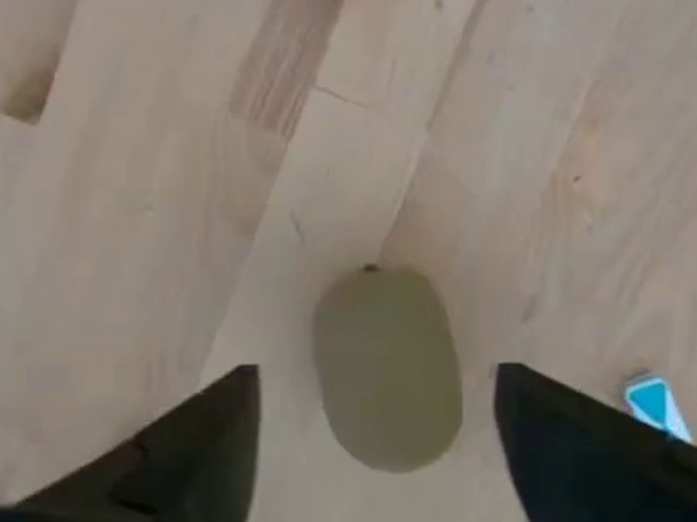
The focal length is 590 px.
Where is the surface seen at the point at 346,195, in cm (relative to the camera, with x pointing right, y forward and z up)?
(-0.1, 22.7, 2.5)

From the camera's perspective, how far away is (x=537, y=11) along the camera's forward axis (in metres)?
0.219

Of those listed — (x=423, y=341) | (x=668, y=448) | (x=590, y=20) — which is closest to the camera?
(x=668, y=448)

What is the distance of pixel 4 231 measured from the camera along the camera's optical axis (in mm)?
234

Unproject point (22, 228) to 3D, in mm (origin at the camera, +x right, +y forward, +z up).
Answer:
(-134, 233, 14)

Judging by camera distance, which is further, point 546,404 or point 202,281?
point 202,281

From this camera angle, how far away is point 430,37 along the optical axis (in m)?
0.221

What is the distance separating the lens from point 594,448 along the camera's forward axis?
0.073m

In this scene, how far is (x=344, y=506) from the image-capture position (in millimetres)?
238

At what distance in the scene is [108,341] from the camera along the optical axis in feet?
0.774

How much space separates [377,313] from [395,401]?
0.098 ft

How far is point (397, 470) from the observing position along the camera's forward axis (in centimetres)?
19.7

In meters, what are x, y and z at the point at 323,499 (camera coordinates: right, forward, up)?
(-0.011, 0.238, -0.099)

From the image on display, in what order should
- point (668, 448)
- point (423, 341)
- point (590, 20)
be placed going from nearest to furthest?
point (668, 448) < point (423, 341) < point (590, 20)

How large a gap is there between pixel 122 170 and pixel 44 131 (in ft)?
0.118

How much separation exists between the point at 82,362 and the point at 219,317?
6.3 centimetres

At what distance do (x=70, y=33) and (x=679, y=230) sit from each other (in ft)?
0.805

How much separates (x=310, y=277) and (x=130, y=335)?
0.259ft

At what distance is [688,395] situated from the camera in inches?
8.99

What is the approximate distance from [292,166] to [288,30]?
0.051 metres

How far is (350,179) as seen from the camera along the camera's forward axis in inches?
8.93

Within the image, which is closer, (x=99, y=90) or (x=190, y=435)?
(x=190, y=435)

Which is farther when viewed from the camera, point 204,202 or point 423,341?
point 204,202
